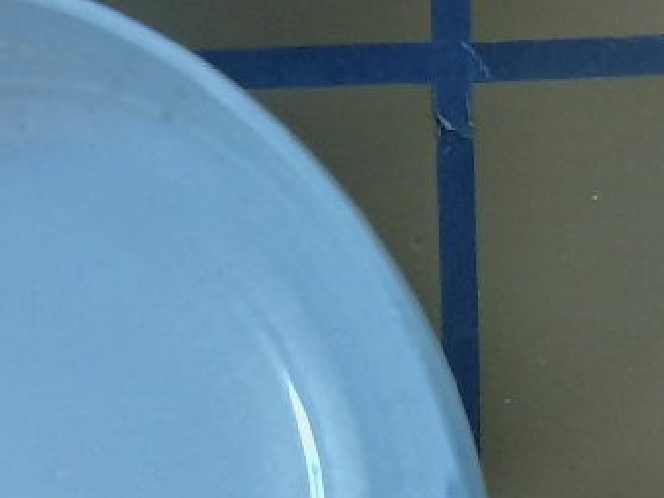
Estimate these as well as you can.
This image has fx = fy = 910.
With point 95,190 as zero, what's the depth of point 558,317?
Options: 6 centimeters | 13 centimeters | 3 centimeters | 2 centimeters
Answer: 6 centimeters
Compute the depth of point 244,200 in camera coordinates.
Options: 31 centimeters | 17 centimeters | 9 centimeters
Answer: 17 centimeters
Is the gap between the camera and point 283,58 smaller than 40 centimeters?
Options: No | Yes
Answer: Yes
I need to know if point 313,463 is closer than 10 centimeters to the camera.
Options: No | Yes
Answer: No
What is the distance between the camera and point 121,362?
Options: 12 centimeters | 18 centimeters
Answer: 18 centimeters
Using depth, how far is point 95,190 from point 244,200?
Options: 5 centimeters | 9 centimeters | 17 centimeters | 3 centimeters
Answer: 3 centimeters
Estimate depth: point 556,194.
Options: 14 centimeters | 23 centimeters | 38 centimeters | 62 centimeters
Answer: 23 centimeters
How much is the distance from point 313,463 to point 556,194?
Options: 4 centimeters | 10 centimeters | 6 centimeters | 15 centimeters
Answer: 10 centimeters
